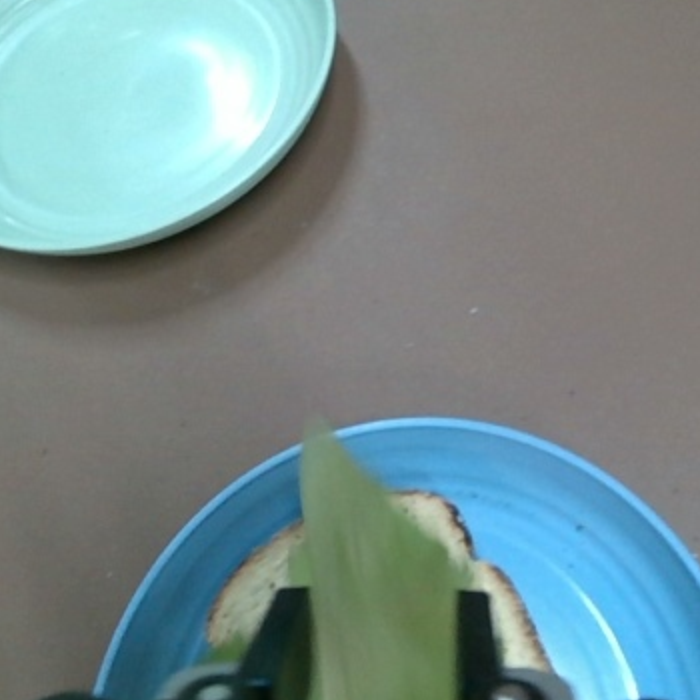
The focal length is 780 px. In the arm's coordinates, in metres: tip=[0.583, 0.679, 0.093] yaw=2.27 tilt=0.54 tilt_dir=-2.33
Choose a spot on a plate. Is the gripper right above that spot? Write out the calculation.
Plate: at (119, 65)
Spot straight below the gripper: (385, 639)
Offset right in the picture ≈ -0.134 m
Offset up in the picture ≈ 0.250 m
Picture right, in the arm's axes = (cos(yaw), sin(yaw)) = (cos(2.27), sin(2.27)) = (-0.644, 0.765)
Picture up, in the arm's axes = (-sin(yaw), cos(yaw)) = (-0.765, -0.644)
Move = offset right × picture right + offset up × picture up = -0.134 × (-0.644, 0.765) + 0.250 × (-0.765, -0.644) = (-0.105, -0.264) m
New position = tip + move = (0.583, 0.679) + (-0.105, -0.264) = (0.478, 0.415) m
Distance to move = √((-0.105)² + (-0.264)²) = 0.284 m
Lined up (within 0.02 m)? 0.284 ≥ 0.02, so no
